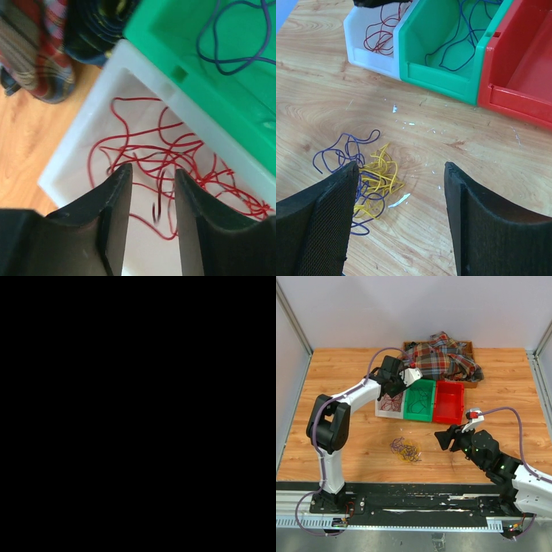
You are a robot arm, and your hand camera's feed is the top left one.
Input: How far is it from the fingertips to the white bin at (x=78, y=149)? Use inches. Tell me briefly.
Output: About 2.0 inches from the white bin at (x=78, y=149).
